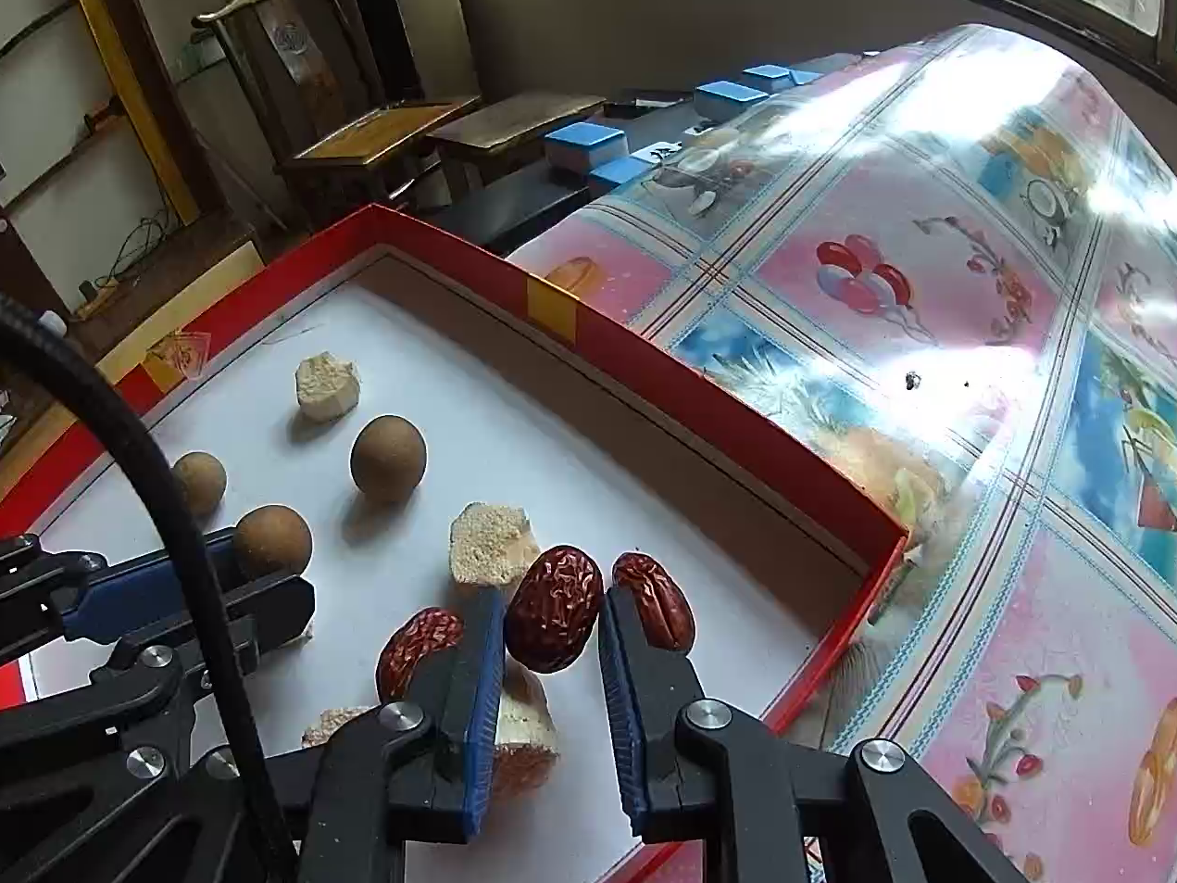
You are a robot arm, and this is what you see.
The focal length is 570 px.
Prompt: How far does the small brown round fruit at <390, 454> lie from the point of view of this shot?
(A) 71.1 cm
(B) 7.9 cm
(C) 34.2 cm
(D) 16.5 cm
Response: D

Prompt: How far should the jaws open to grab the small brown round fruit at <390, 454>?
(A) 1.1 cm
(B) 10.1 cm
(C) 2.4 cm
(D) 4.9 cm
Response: C

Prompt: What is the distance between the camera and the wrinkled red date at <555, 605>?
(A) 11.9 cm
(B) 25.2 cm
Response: A

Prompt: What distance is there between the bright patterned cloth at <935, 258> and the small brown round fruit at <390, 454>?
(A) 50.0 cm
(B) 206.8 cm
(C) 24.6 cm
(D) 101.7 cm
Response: C

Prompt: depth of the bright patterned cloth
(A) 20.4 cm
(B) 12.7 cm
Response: A

